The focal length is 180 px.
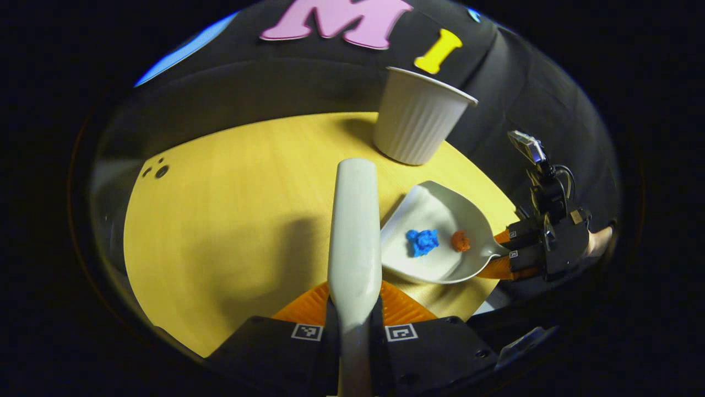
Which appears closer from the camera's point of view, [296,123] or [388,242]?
[388,242]

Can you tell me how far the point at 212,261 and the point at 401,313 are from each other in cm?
24.6

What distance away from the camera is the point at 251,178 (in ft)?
0.922

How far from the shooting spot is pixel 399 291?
4.32 inches

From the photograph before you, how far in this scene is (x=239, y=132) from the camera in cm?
36.4

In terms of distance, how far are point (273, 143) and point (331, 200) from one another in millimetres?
220

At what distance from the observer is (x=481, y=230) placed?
23.1 cm

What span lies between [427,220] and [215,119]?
0.572 meters

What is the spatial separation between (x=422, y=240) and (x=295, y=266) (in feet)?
0.611

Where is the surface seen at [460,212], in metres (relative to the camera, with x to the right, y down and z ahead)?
(0.196, 0.021, 0.274)

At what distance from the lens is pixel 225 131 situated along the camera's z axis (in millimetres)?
358

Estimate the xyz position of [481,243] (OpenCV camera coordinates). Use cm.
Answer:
(21.0, 7.7, 22.2)

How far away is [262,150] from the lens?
0.331m

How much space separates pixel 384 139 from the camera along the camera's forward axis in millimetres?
362

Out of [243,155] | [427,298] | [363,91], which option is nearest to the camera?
[427,298]

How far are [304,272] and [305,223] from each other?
8.2 centimetres

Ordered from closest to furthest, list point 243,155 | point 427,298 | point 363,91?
point 427,298 → point 243,155 → point 363,91

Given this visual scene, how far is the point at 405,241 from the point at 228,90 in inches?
20.97

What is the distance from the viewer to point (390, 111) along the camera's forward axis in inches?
12.04

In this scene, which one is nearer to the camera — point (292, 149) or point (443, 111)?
point (443, 111)

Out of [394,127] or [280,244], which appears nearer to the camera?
[280,244]

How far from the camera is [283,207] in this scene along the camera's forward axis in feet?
0.851

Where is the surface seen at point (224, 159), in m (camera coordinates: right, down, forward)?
(-0.271, -0.103, 0.295)
